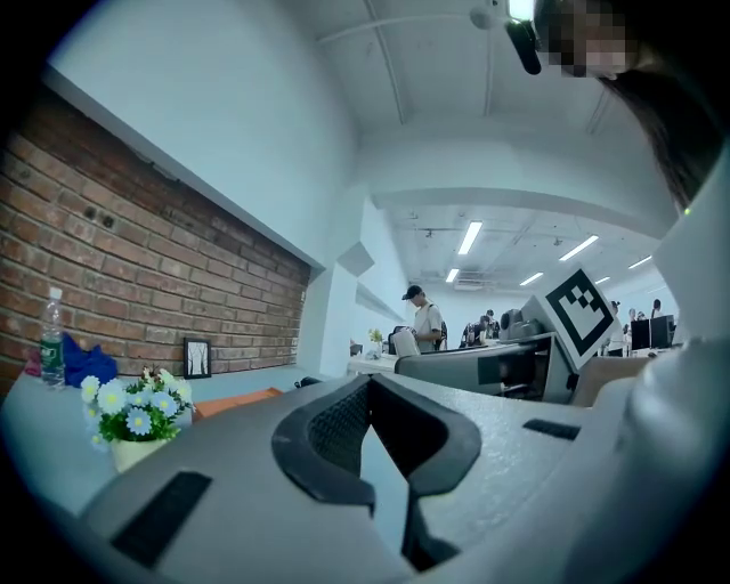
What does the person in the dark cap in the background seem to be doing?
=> Standing and looking down, possibly working
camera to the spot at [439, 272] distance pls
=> 16 ft
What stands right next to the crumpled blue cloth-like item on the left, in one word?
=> Bottle
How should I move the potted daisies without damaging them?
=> Hold them by the pot rather than the blooms, and keep it upright as you lift.
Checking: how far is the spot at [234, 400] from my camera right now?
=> 1 ft
